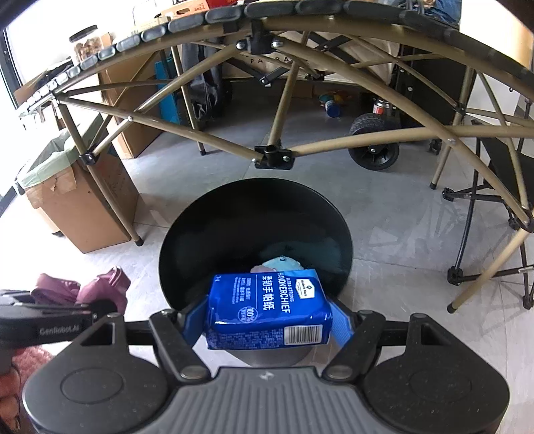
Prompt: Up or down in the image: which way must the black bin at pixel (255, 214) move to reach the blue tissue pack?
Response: Down

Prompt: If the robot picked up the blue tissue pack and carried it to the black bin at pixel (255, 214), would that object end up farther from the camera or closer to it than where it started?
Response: Farther

